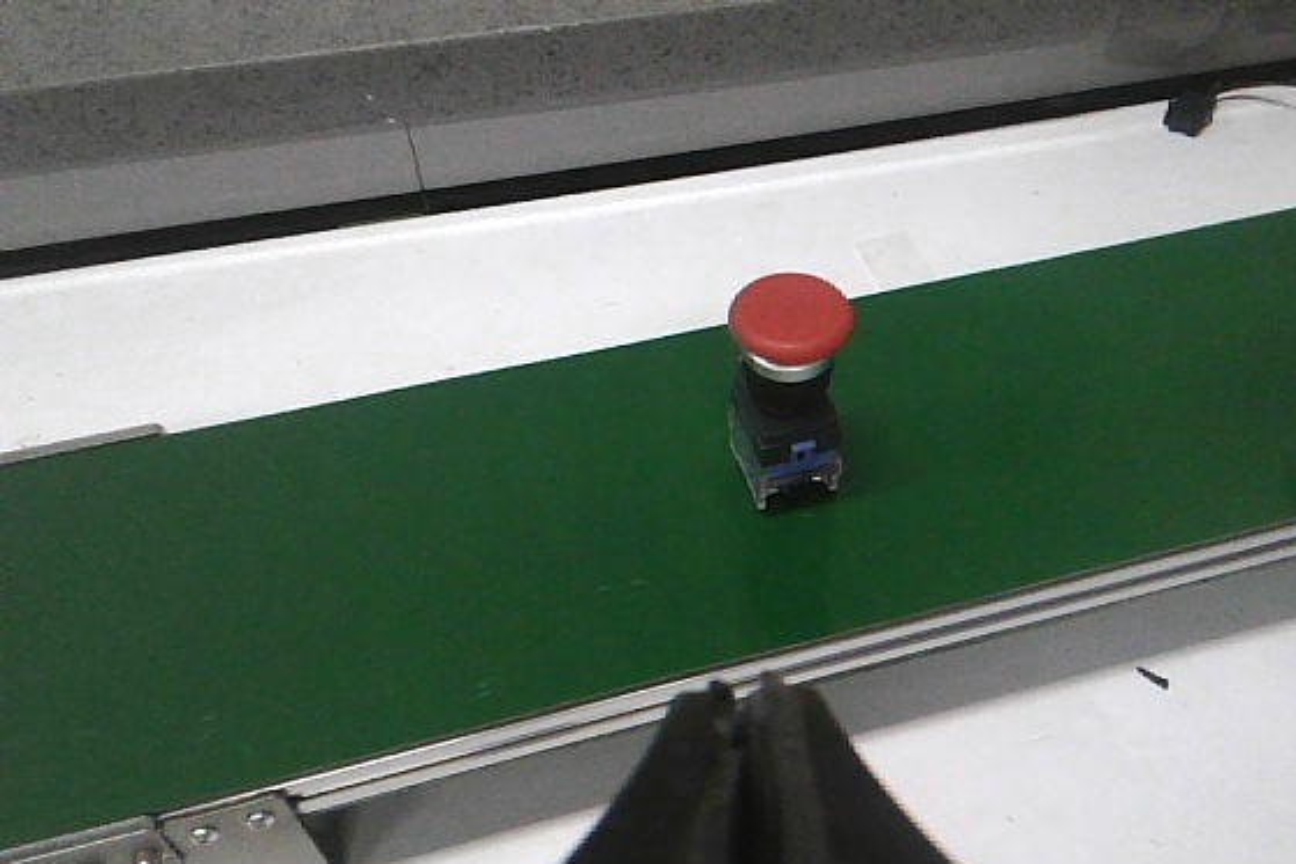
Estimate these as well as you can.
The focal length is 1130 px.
lens-to-red button at (x=791, y=318) distance (millimeters): 326
estimated width of the red button at (x=791, y=318) (millimeters): 36
